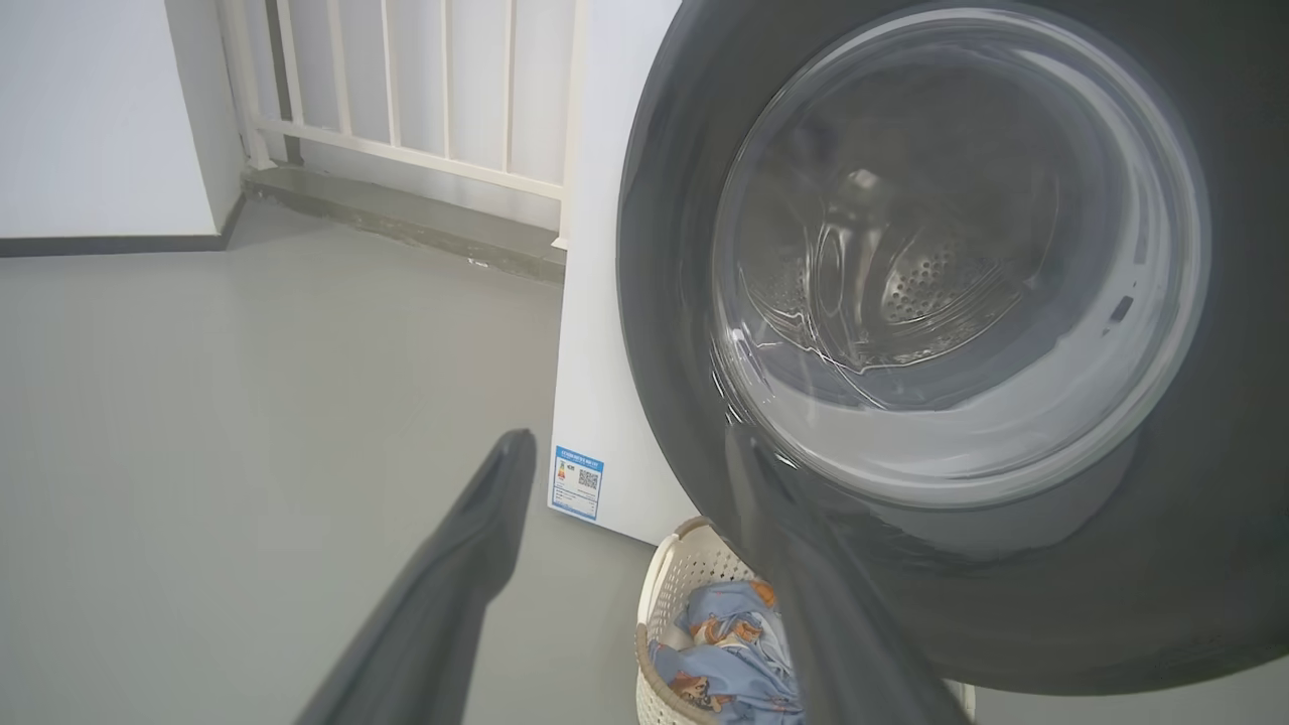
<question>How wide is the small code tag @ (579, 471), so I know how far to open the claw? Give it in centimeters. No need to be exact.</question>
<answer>about 6 centimeters</answer>
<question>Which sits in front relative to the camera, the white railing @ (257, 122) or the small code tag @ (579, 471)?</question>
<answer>the small code tag</answer>
